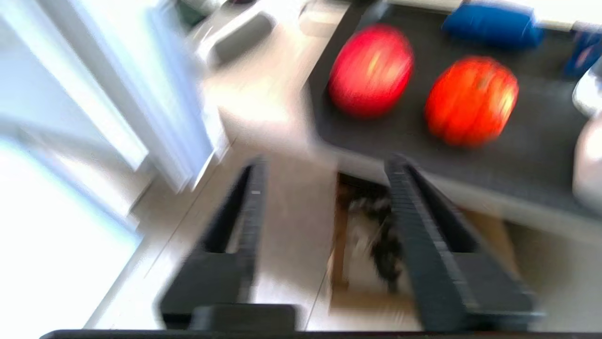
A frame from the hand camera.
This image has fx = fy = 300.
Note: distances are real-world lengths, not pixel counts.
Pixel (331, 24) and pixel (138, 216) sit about 1154 mm from each other.
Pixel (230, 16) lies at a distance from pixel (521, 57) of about 391 mm.
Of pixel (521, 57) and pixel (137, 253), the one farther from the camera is pixel (137, 253).
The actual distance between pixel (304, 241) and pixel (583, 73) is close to 969 mm.
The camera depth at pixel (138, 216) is 1262 mm.
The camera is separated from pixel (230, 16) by 416 mm.
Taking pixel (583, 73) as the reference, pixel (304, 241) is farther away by 818 mm.
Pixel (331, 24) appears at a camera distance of 470 mm.
